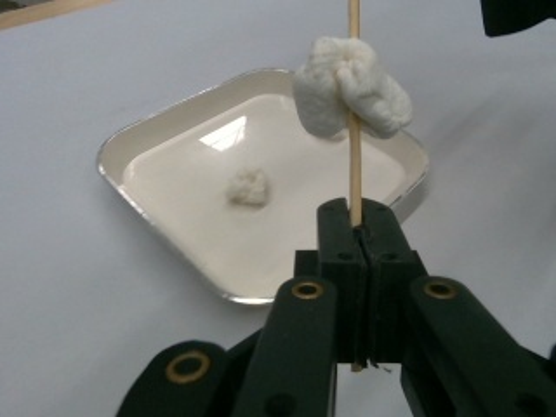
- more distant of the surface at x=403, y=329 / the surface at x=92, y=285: The surface at x=92, y=285
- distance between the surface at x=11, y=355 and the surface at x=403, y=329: 7 inches
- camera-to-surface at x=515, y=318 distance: 7 inches
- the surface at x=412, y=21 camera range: 15 inches
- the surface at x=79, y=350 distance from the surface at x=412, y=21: 16 inches
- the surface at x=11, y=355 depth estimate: 7 inches
